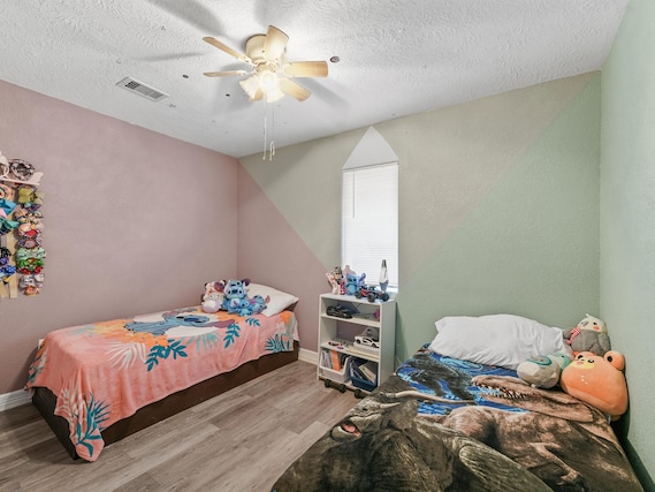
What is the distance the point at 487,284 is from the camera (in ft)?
8.06

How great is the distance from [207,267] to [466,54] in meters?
3.40

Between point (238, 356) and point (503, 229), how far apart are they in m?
2.52

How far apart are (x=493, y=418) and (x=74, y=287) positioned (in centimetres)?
332

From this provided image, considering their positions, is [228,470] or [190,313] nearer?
[228,470]

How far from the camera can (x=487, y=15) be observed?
1.65 meters

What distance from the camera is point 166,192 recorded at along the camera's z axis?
328 cm

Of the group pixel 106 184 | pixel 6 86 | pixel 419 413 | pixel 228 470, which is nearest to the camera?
pixel 419 413

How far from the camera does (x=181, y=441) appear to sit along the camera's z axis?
195 cm

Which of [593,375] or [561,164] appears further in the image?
[561,164]

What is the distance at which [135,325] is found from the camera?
102 inches

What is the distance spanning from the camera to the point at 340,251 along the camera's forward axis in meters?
3.21

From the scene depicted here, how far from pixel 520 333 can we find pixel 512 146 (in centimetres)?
142

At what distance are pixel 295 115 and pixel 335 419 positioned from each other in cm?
267

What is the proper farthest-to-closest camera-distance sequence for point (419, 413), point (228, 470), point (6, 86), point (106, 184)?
point (106, 184) > point (6, 86) > point (228, 470) > point (419, 413)

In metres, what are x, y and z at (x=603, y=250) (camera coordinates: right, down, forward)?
(1.79, 0.03, 2.00)

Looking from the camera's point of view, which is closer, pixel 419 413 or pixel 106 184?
pixel 419 413

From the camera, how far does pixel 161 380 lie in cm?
214

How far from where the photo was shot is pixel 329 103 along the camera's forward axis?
258 centimetres

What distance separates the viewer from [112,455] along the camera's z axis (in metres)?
1.78

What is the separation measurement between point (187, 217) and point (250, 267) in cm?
103

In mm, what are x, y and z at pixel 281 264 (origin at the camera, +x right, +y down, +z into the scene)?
(-586, 231, 3638)

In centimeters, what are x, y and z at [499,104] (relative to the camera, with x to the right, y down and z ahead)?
(137, -114, 245)
